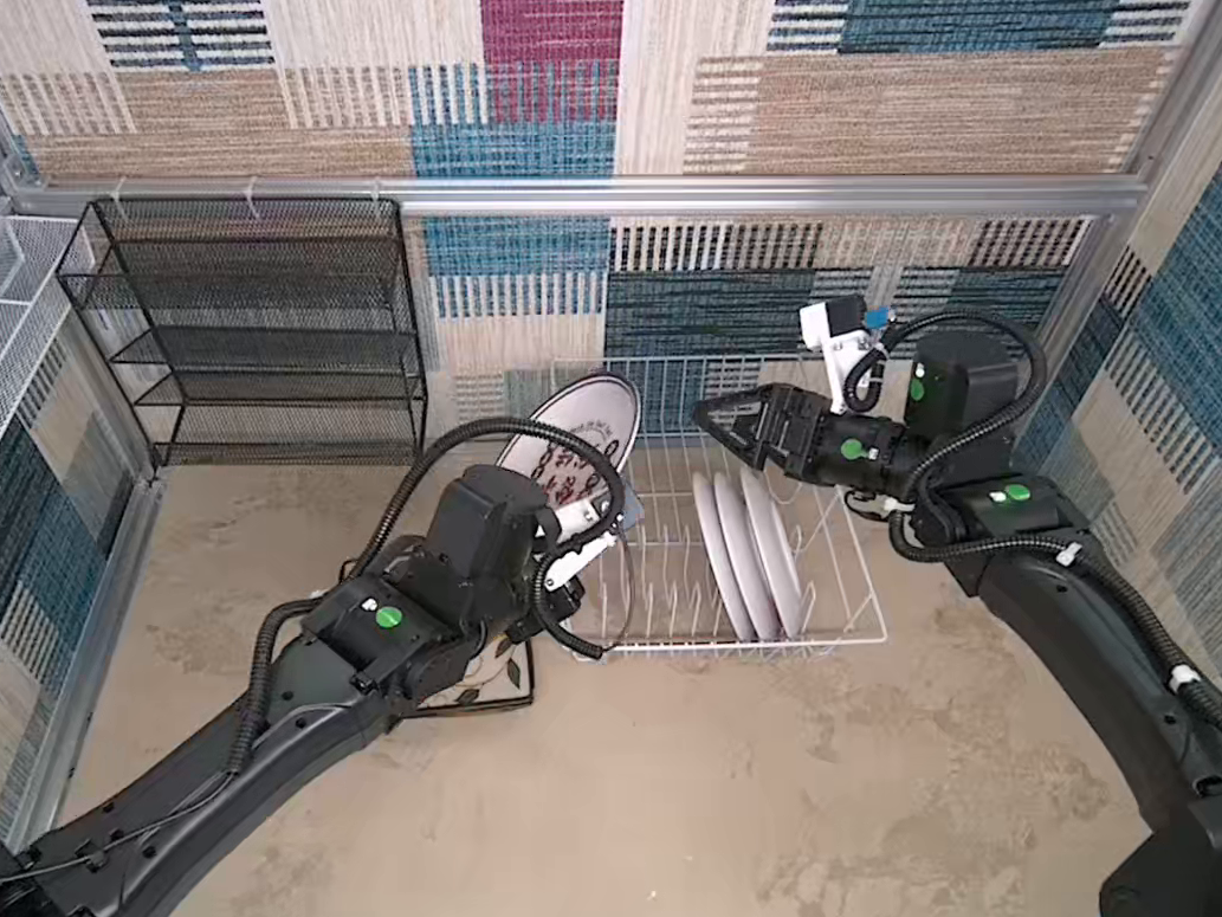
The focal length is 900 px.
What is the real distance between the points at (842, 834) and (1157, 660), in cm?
46.7
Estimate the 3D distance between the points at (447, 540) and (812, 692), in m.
0.594
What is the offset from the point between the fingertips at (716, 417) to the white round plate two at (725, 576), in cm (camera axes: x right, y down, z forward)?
3.6, 14.2, 13.8
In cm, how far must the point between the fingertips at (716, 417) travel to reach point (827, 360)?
10.6
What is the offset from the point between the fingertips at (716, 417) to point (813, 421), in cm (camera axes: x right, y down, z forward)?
5.3, 1.6, -9.5
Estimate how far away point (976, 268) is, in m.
1.068
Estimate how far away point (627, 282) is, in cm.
108.6
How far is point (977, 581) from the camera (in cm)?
58.4
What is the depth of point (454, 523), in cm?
54.2
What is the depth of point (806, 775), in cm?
93.3
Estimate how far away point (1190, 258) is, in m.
0.905
